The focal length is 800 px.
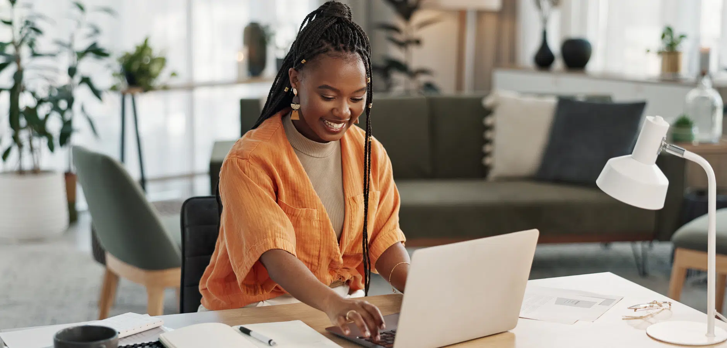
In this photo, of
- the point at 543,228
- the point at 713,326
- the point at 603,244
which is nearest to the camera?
the point at 713,326

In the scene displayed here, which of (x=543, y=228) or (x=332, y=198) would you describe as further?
(x=543, y=228)

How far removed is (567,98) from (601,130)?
269 mm

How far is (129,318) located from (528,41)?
482cm

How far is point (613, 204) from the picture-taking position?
326 cm

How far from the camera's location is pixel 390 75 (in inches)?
233

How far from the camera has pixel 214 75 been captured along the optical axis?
561 centimetres

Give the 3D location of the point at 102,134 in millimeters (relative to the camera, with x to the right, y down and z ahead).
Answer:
(-1619, -246, 4977)

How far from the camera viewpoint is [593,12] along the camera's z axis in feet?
17.1

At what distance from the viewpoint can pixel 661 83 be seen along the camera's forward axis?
4.32 meters

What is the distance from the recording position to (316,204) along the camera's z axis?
1.46m

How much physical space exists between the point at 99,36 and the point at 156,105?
26.0 inches

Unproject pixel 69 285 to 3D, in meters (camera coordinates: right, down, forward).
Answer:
(-1.21, 0.46, 3.29)

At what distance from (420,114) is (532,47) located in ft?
7.67

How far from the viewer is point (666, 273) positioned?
11.3ft

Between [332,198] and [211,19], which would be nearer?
[332,198]

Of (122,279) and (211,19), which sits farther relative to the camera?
(211,19)

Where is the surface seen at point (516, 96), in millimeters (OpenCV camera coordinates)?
(697, -351, 3658)

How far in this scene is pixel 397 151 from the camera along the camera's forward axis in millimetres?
3566

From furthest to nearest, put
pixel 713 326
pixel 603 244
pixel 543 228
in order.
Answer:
pixel 603 244 > pixel 543 228 > pixel 713 326

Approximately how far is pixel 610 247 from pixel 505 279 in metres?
2.91

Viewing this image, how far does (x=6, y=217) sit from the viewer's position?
3.96m

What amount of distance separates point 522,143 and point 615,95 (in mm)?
1435
